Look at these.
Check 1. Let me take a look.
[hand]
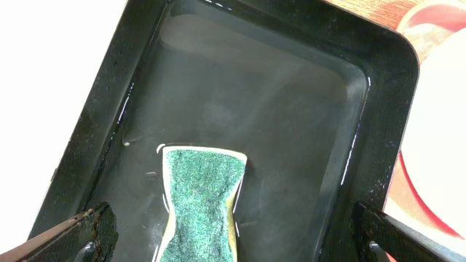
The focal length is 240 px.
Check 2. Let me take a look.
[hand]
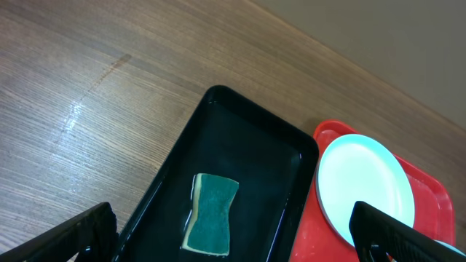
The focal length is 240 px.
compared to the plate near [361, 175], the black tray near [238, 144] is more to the left in this shot.
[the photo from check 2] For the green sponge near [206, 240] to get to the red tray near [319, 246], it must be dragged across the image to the right.
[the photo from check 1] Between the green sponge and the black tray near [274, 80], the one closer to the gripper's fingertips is the green sponge.
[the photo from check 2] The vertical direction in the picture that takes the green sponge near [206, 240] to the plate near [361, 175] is up.
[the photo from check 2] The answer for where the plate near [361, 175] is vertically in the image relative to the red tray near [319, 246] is up.
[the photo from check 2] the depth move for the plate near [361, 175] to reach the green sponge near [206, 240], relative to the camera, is closer
